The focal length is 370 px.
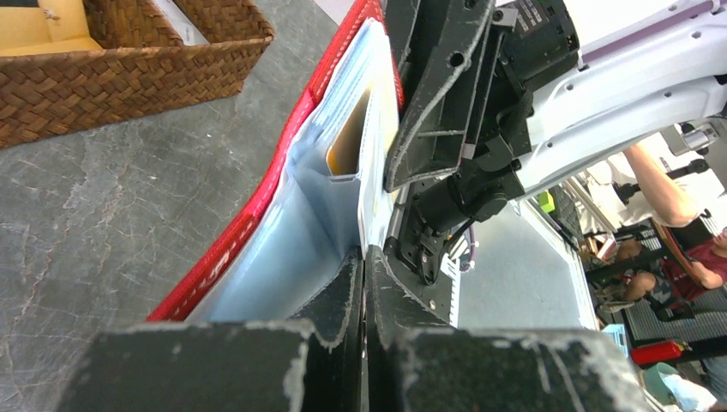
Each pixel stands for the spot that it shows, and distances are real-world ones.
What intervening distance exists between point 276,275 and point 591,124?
0.371 m

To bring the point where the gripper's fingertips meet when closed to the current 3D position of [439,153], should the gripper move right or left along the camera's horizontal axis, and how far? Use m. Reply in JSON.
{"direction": "right", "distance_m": 0.044}

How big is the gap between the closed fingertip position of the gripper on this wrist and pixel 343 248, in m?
0.015

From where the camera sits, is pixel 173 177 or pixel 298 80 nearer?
pixel 173 177

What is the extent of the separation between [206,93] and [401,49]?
0.702 ft

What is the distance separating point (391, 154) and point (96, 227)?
208 millimetres

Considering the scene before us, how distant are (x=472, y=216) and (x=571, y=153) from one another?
0.127m

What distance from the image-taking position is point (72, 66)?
0.691ft

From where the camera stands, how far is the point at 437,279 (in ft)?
1.532

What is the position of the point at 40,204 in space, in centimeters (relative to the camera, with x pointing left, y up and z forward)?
(20.5, 0.2, 22.8)

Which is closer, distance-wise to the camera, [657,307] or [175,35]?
[175,35]

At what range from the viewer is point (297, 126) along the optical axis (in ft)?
0.368

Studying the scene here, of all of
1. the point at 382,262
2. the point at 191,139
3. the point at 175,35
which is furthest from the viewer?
the point at 191,139

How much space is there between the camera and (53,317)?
208 millimetres

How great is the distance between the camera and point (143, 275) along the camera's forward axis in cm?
24.9

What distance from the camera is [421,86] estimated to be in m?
0.186

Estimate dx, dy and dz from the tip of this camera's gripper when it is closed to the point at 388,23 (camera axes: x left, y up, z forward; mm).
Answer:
(-13, 122, 59)

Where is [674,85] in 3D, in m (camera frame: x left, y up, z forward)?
(-0.275, 0.110, 0.331)

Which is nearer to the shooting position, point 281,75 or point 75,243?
point 75,243

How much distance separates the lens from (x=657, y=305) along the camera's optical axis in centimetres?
312.5

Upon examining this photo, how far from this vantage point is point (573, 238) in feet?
3.156

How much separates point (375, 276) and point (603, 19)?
2.187ft

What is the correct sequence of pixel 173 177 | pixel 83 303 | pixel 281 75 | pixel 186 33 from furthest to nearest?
pixel 281 75 > pixel 186 33 > pixel 173 177 > pixel 83 303

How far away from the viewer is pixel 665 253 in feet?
9.621

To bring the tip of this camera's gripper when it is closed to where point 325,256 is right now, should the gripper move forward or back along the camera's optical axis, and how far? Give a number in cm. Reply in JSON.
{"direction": "back", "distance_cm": 1.8}

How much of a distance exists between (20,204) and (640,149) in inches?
55.74

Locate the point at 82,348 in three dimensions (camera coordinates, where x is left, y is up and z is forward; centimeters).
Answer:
(16.5, -8.1, 21.0)
